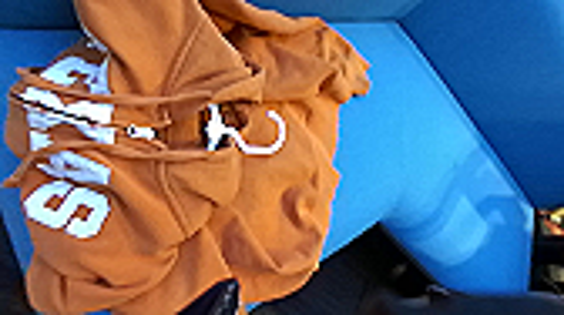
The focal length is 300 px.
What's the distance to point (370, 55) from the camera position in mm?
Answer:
794 mm
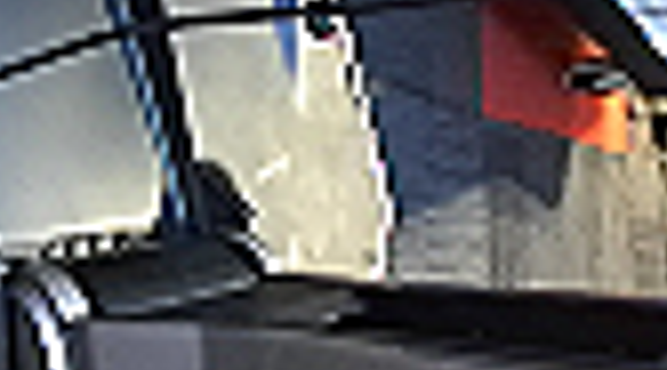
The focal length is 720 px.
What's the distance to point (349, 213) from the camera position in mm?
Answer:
706 mm
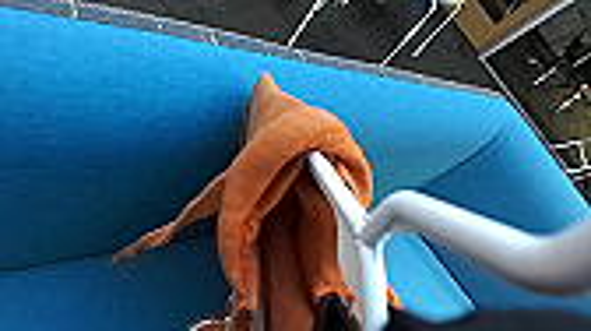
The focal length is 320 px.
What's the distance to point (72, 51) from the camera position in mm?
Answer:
220 mm
